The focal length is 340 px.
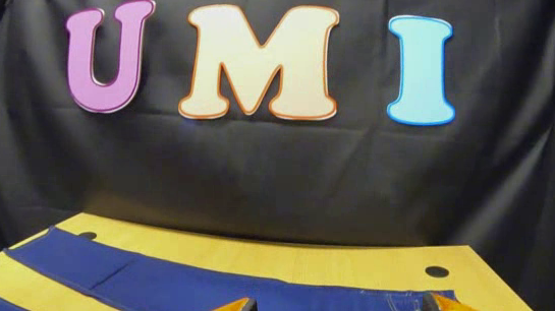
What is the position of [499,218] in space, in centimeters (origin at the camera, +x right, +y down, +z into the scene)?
(65.2, 21.7, 80.0)

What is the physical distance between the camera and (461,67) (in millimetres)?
718

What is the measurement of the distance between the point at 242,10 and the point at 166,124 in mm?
367

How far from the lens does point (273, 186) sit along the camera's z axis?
31.35 inches

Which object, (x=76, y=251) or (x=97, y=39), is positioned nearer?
(x=76, y=251)

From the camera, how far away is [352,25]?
0.73 m

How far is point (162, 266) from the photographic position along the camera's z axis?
628mm

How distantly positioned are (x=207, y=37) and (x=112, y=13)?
315 millimetres

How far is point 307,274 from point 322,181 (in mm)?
258

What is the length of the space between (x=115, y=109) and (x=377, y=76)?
26.71 inches

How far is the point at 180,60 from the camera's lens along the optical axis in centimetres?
77.0

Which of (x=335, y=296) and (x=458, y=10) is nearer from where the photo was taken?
(x=335, y=296)

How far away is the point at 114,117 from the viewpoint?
31.38 inches

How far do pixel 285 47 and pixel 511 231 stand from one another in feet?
2.95

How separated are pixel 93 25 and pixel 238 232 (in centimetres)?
77.2

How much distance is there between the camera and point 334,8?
0.73 m

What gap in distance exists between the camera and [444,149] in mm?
739

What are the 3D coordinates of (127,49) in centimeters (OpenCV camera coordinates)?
(-40.7, -31.0, 76.4)

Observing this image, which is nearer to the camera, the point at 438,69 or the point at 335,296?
the point at 335,296

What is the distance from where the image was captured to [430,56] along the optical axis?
2.346 feet

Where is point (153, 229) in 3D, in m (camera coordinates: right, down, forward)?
(-0.354, 0.227, 0.854)
